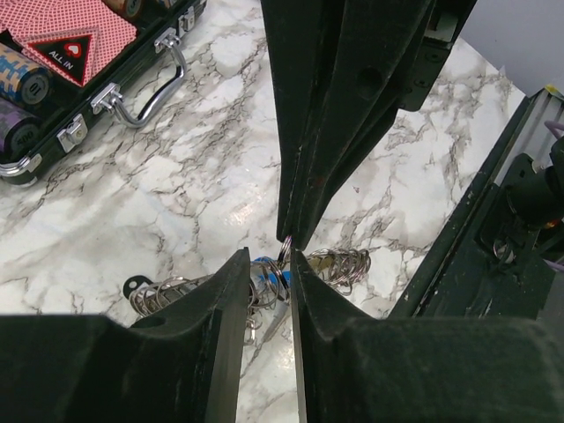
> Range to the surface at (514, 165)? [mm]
499 millimetres
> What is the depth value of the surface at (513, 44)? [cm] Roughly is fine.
60 centimetres
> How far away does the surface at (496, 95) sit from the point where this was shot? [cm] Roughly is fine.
56 centimetres
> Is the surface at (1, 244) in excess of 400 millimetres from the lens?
no
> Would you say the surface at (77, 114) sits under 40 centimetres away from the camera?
yes
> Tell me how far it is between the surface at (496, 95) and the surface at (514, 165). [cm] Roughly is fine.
14 centimetres
